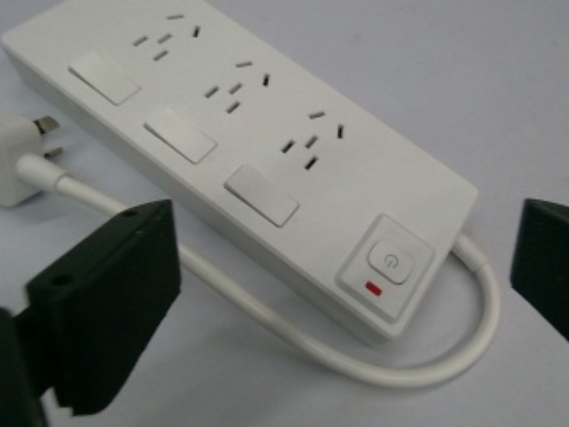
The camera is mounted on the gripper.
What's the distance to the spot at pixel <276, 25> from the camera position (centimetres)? 23.2cm
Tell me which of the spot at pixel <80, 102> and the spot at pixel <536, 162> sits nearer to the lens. the spot at pixel <80, 102>
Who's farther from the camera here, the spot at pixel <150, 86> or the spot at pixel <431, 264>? the spot at pixel <150, 86>
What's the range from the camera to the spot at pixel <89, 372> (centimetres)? 6.8cm
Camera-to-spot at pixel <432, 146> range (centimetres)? 20.8cm
